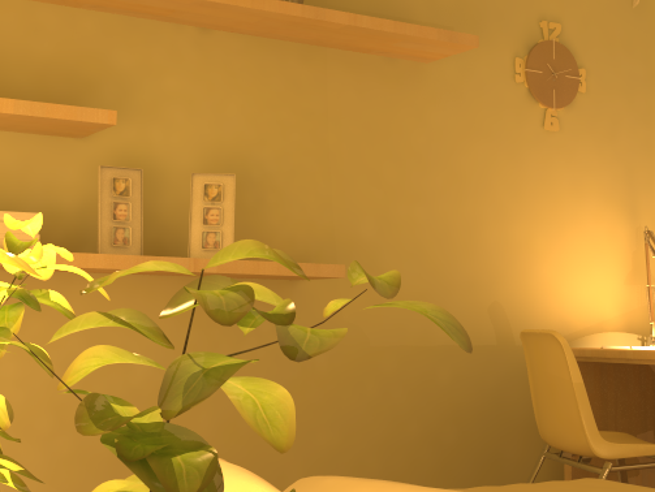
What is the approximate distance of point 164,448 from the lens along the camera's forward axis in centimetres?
65

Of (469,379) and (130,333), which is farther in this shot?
(469,379)

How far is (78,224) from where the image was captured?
11.3ft

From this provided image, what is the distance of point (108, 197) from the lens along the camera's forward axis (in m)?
3.35

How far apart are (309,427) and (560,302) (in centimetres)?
117

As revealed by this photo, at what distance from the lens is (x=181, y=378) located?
661mm

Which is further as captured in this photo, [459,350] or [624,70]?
[624,70]

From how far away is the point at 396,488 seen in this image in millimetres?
2267

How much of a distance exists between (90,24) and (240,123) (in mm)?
575

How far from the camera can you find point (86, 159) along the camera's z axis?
3477mm

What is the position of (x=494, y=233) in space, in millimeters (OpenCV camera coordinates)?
(615, -47, 4261)

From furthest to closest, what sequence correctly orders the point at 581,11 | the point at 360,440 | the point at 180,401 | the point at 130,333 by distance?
the point at 581,11, the point at 360,440, the point at 130,333, the point at 180,401

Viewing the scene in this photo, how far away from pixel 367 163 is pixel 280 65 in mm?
462

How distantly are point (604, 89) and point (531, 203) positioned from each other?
63 centimetres

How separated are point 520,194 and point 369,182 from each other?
676mm

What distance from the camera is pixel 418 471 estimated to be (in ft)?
13.2

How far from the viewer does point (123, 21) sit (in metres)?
3.56

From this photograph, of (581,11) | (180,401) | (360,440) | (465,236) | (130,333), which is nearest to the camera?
(180,401)

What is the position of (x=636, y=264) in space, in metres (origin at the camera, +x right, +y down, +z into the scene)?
(1.24, 0.07, 4.62)

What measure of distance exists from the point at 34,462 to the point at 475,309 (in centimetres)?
165

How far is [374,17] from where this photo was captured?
367 cm

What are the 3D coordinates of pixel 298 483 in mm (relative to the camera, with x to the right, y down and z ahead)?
(-61, 513, 2555)

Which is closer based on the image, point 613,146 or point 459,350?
point 459,350
